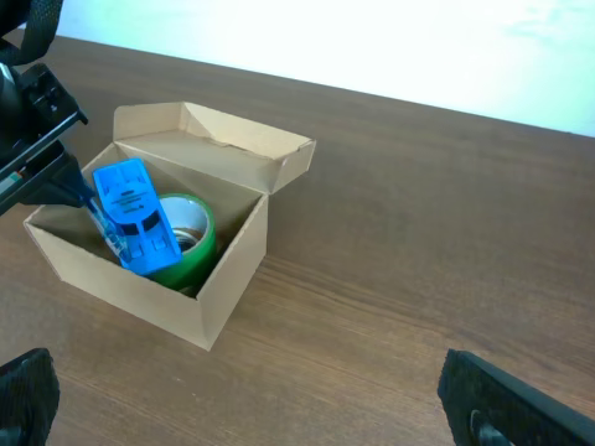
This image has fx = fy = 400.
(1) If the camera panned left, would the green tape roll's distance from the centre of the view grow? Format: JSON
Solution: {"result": "no"}
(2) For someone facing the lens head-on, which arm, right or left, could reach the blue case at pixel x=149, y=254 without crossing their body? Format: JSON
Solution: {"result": "right"}
